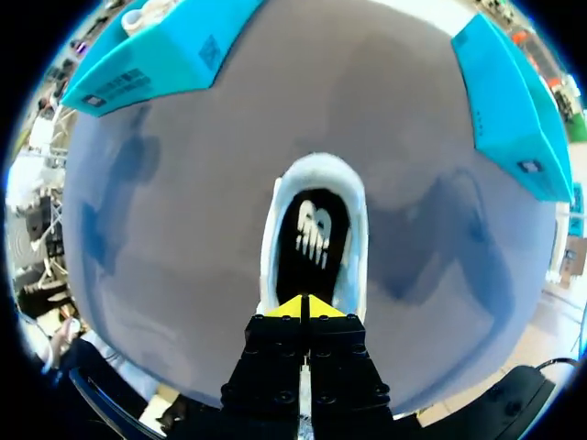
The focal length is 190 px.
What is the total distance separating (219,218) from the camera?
8.34 inches

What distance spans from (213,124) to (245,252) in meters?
0.166

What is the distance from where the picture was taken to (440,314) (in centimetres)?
23.3

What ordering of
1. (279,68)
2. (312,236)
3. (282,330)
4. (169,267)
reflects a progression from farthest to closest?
(169,267)
(279,68)
(312,236)
(282,330)

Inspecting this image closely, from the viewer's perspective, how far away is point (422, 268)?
222 millimetres

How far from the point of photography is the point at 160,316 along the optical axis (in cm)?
23.0

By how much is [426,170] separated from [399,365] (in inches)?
12.56

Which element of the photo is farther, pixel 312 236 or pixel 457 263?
pixel 457 263

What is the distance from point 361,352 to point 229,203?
0.653 ft

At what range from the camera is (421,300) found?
0.749 ft

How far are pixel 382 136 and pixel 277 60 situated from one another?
175 millimetres

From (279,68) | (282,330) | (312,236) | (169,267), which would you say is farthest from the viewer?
(169,267)

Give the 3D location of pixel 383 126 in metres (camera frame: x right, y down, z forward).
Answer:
(0.095, -0.121, 0.202)

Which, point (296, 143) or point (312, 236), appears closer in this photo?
point (312, 236)

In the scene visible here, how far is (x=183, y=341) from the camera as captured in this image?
235 millimetres

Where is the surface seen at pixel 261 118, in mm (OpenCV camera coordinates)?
(-53, -126, 199)

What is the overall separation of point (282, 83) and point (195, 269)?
0.262 metres

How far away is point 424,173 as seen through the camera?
20.8 centimetres

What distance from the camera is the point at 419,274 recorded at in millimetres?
223

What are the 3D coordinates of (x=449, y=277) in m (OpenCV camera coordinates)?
(0.216, 0.078, 0.225)

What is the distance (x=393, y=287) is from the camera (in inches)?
8.84

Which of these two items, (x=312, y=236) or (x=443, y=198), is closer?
(x=312, y=236)

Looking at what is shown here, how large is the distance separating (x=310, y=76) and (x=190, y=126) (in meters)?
0.169
